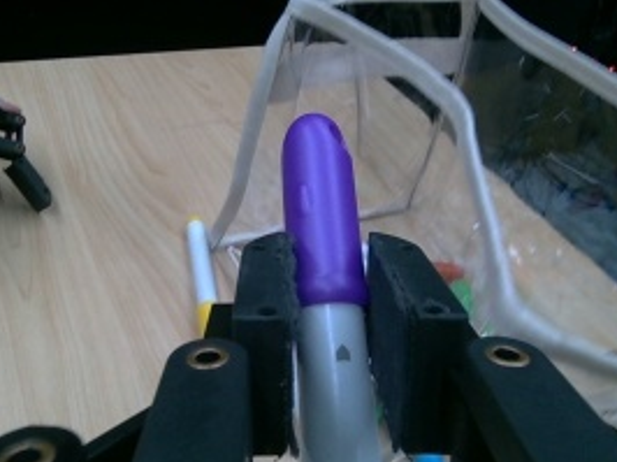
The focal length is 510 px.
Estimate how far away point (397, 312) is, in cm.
8.1
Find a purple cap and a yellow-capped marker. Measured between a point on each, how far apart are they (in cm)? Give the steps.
Purple cap: at (323, 205), depth ≈ 12.0 cm
Yellow-capped marker: at (196, 265), depth ≈ 36.8 cm
Difference across the image ≈ 7.9 cm
Depth difference = 36.8 - 12.0 = 24.8 cm
Distance = sqrt(difference across the image^2 + depth difference^2) = sqrt(7.9^2 + 24.8^2) = 26.0 cm
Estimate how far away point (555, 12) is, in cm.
147.9
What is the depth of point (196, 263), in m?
0.369
